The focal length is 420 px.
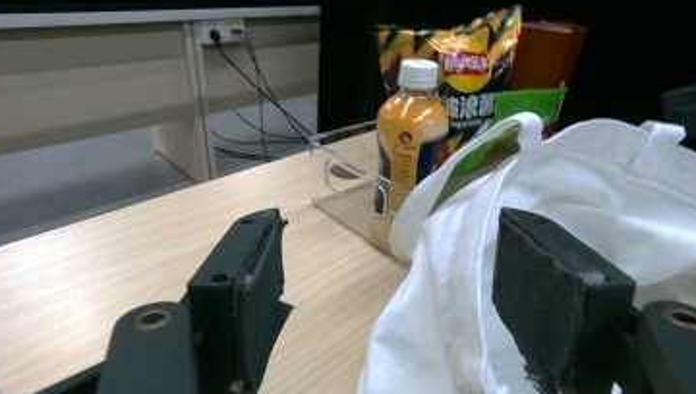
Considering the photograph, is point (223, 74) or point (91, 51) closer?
point (91, 51)

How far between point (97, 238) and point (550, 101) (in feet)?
1.46

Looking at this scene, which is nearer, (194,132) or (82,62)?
(82,62)

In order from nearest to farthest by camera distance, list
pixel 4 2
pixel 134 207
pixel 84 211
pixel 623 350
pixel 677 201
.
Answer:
pixel 623 350 → pixel 677 201 → pixel 134 207 → pixel 4 2 → pixel 84 211

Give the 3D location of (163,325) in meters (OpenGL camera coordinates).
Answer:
(-0.028, -0.020, -0.065)

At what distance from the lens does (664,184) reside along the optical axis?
1.013 feet

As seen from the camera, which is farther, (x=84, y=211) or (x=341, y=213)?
(x=84, y=211)

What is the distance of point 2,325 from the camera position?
0.30 meters

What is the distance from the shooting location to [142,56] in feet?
4.57

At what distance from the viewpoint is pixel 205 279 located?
71 mm

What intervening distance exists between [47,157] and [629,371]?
2.33 metres

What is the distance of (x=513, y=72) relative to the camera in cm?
45.1

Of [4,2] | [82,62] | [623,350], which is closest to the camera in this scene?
[623,350]

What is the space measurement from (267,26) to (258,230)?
5.687ft

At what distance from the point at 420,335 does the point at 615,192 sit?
0.22m

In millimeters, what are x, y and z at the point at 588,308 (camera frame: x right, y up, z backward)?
(39, -18, -67)

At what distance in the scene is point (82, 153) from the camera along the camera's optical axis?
1972 millimetres

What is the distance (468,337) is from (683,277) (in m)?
0.26

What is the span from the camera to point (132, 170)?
6.086 ft

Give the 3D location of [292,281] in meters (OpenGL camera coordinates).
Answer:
(-0.047, -0.072, -0.359)

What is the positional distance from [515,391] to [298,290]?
0.18 metres

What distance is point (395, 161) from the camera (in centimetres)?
35.1

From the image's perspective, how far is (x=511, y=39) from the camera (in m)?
0.45
